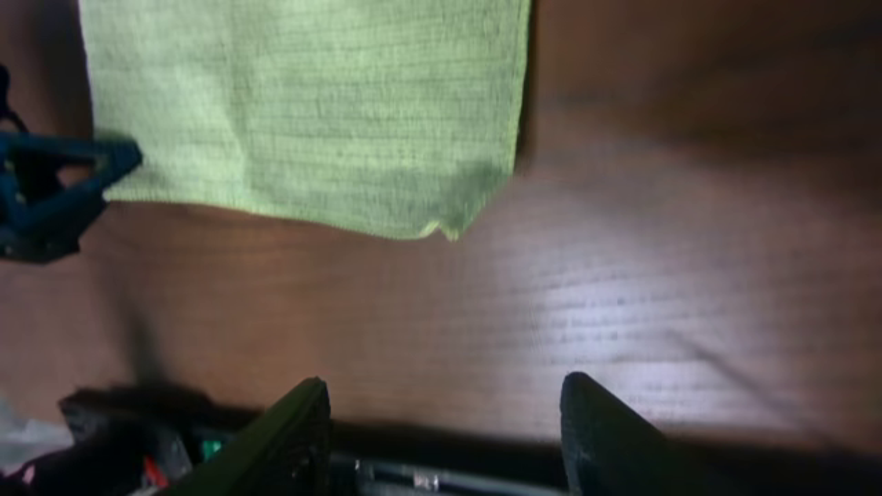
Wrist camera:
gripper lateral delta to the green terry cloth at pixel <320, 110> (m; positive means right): -0.054
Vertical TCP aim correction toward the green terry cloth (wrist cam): up
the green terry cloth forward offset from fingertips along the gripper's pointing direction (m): 0.139
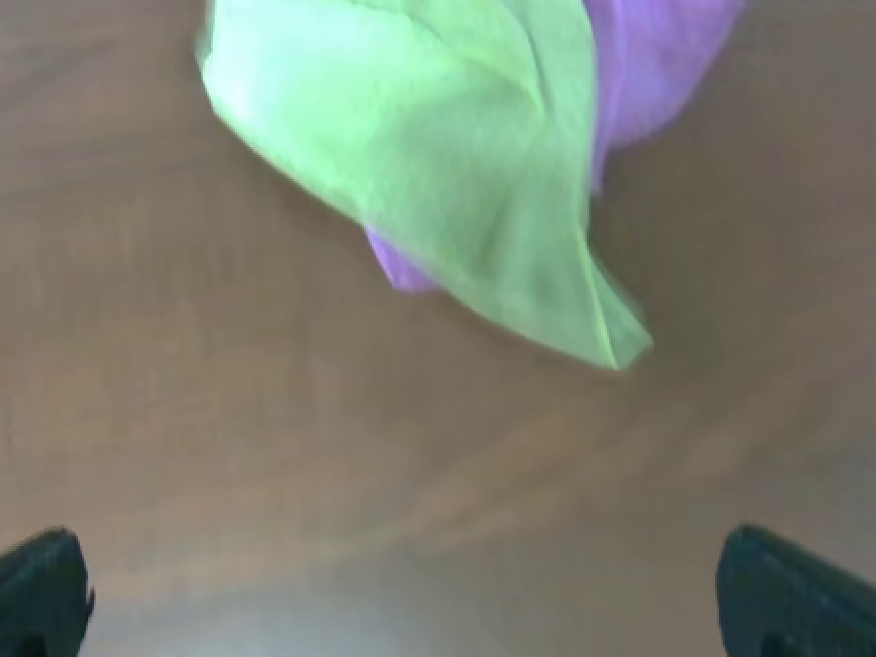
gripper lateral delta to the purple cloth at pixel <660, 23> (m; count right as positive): +0.125
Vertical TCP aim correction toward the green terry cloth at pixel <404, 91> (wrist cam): up
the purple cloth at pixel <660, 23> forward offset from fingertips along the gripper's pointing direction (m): 0.270
